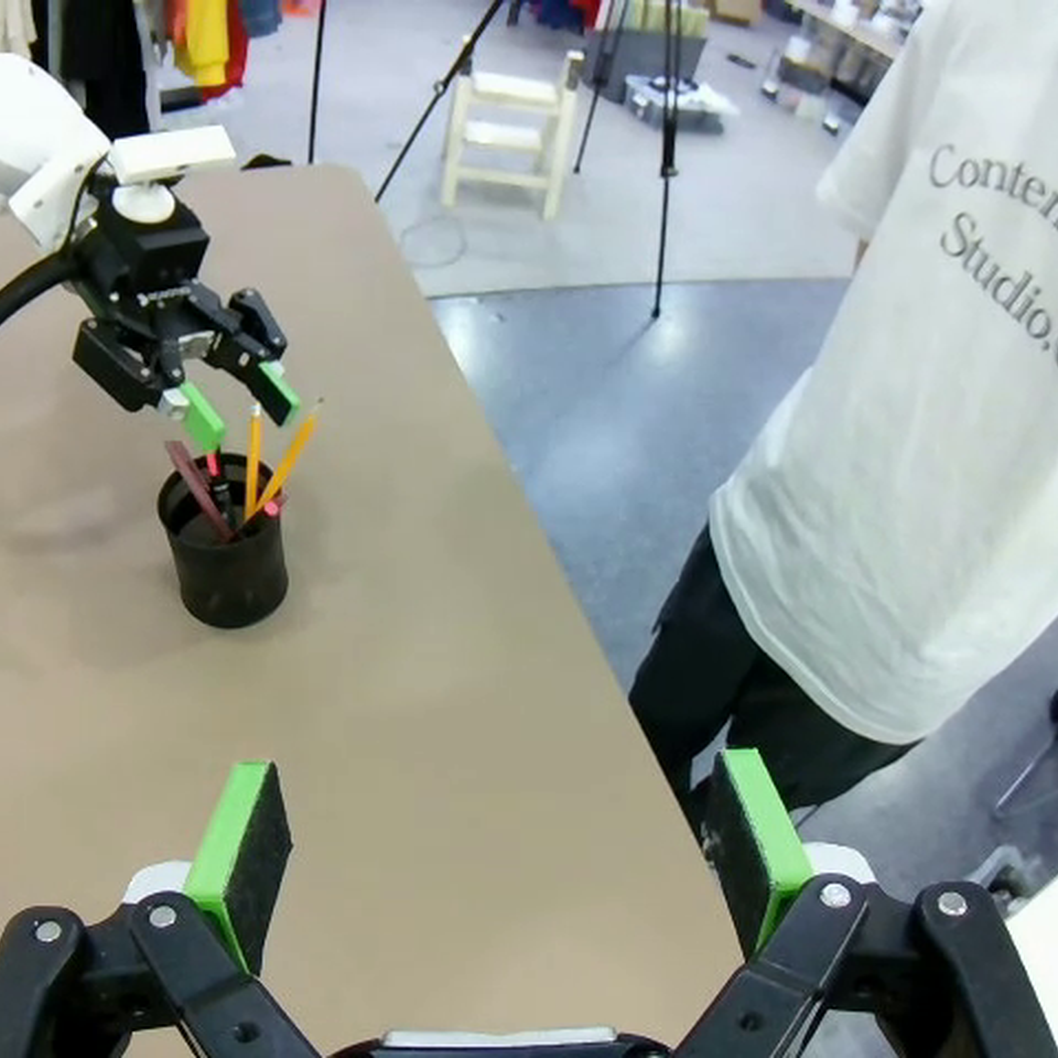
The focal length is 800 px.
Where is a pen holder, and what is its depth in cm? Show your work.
Location: (232, 583)
Edges: (174, 557), (281, 527)
Span in the image = √((281 − 174)² + (557 − 527)²) = 111 px
Actual span ≈ 7.5 cm
Depth = focal length × actual span / span in the image = 800 × 7.5 / 111 = 54.1 cm
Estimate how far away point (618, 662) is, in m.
1.688
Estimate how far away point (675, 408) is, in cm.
222.8
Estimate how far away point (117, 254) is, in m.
0.429
